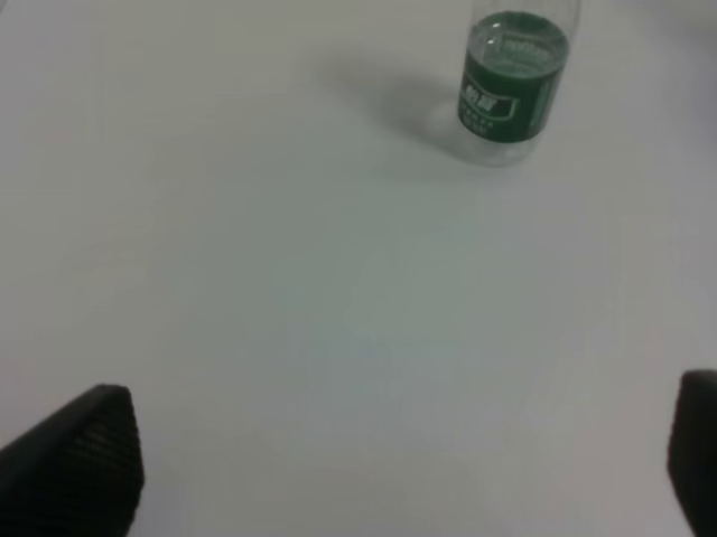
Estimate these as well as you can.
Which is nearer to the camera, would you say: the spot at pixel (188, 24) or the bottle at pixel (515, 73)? the bottle at pixel (515, 73)
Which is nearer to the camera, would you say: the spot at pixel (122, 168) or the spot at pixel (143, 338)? the spot at pixel (143, 338)
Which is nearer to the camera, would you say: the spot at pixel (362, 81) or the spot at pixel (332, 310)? the spot at pixel (332, 310)
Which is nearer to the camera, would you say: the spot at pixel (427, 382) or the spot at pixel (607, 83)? the spot at pixel (427, 382)
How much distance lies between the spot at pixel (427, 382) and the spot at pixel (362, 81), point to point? 244 millimeters
